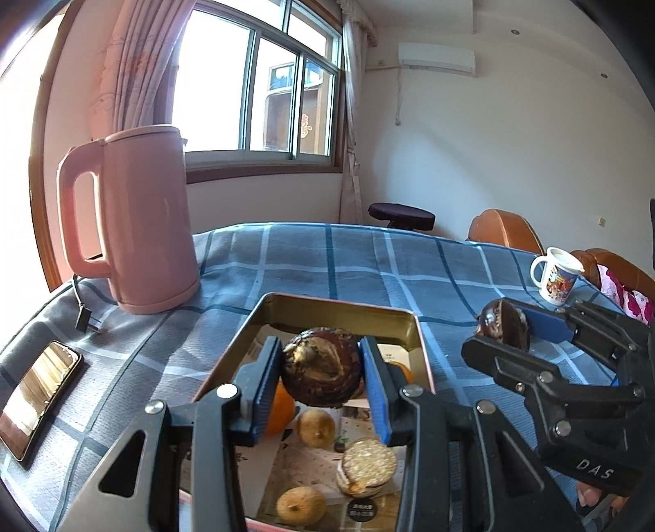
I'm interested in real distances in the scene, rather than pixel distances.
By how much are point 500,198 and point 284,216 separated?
2.045 meters

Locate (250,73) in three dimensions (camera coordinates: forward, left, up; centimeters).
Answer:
(104.7, 40.6, 120.3)

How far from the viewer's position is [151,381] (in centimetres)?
17.0

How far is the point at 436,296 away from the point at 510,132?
250.4 cm

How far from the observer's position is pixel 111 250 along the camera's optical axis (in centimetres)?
22.2

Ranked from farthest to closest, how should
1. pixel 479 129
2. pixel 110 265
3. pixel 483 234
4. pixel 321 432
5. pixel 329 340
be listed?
pixel 479 129 → pixel 483 234 → pixel 110 265 → pixel 321 432 → pixel 329 340

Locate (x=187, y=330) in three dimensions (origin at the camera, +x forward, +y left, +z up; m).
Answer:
(0.244, 0.146, -0.056)

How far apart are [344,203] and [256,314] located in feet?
7.668

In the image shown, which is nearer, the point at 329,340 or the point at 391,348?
the point at 329,340

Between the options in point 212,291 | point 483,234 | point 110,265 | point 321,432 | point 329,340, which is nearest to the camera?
point 329,340

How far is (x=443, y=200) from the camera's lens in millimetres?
2192

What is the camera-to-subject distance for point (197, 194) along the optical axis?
102.9cm

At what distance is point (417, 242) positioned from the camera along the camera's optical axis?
42.2 centimetres

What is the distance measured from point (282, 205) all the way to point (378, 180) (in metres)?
1.283

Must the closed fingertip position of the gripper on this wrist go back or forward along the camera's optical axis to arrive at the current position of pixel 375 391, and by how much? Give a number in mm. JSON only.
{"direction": "back", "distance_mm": 47}

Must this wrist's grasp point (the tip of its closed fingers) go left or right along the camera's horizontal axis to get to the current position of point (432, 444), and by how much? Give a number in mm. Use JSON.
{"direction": "right", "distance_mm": 31}

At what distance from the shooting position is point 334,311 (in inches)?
9.53

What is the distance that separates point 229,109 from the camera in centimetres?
109.4

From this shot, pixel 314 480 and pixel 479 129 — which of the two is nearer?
pixel 314 480

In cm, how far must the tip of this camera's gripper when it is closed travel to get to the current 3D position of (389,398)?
6.1

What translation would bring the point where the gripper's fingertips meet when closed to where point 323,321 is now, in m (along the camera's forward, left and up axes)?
(0.120, -0.004, -0.007)

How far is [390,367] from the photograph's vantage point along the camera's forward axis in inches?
3.70

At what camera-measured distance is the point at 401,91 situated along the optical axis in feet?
6.263

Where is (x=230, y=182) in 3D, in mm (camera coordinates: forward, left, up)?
(1185, 472, 514)

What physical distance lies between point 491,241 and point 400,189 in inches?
51.13

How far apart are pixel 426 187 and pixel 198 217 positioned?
2104mm

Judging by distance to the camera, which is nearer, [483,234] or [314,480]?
[314,480]
